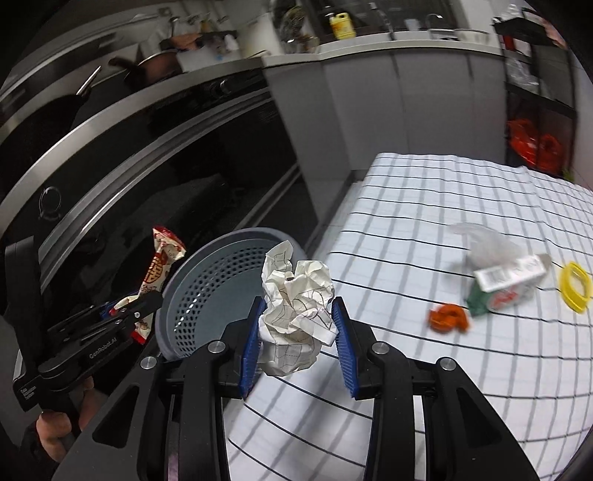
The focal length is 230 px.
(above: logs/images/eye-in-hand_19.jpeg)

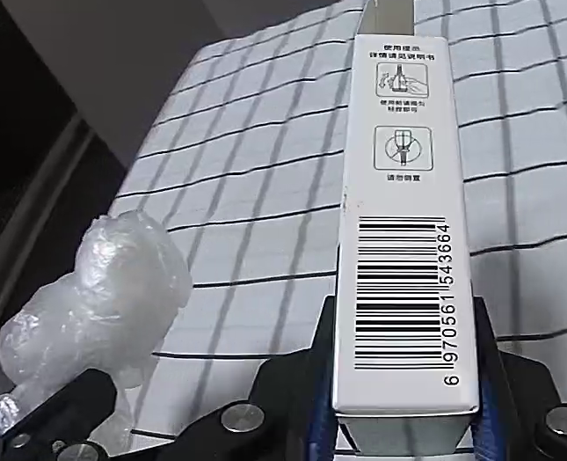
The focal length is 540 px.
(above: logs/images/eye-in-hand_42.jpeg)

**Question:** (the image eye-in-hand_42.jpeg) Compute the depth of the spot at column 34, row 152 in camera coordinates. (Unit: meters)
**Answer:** 0.712 m

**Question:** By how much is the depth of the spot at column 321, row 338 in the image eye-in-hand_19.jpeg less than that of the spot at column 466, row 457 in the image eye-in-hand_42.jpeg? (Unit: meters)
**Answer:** 0.082 m

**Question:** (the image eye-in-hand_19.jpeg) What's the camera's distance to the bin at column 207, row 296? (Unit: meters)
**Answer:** 0.430 m

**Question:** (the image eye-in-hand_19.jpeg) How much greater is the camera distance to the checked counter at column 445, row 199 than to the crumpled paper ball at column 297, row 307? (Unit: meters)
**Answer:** 0.218 m

